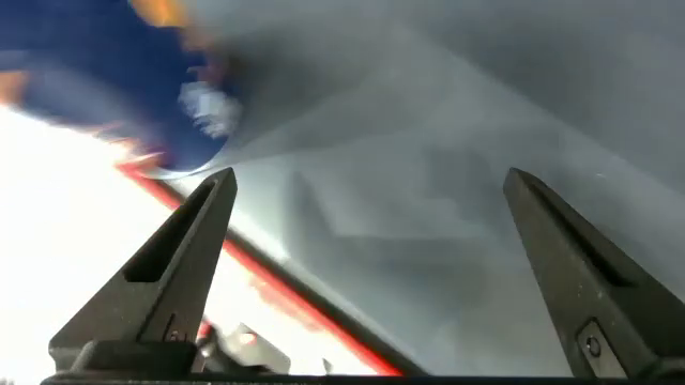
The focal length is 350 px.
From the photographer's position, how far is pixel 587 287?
0.079 m

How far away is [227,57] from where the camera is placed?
0.613 feet

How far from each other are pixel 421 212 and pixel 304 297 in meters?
0.067

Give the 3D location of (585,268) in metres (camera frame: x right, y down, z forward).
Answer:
(0.057, 0.018, 0.080)

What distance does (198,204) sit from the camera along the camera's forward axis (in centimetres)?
10.4

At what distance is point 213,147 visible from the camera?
0.543ft

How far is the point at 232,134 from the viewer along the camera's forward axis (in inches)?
6.93

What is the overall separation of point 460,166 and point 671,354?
0.376 ft

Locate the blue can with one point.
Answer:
(107, 85)

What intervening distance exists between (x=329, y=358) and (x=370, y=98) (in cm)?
12.6

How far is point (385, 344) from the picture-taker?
6.08 inches

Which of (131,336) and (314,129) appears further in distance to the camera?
(314,129)

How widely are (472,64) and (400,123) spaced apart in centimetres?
4.9

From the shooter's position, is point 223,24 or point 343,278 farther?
point 223,24

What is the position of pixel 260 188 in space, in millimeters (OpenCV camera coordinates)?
(-38, -2, 168)

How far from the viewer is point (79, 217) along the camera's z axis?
190 millimetres

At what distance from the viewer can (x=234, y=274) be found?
0.168 meters
